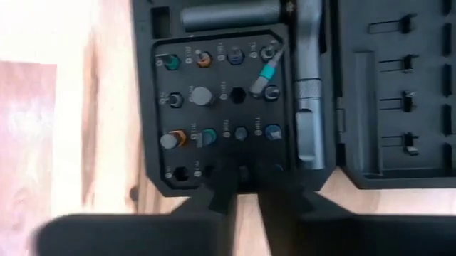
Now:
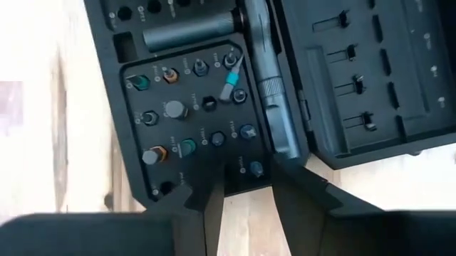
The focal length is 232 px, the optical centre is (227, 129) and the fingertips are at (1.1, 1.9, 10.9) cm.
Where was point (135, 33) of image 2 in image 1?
[173, 8]
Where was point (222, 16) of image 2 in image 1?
[268, 3]
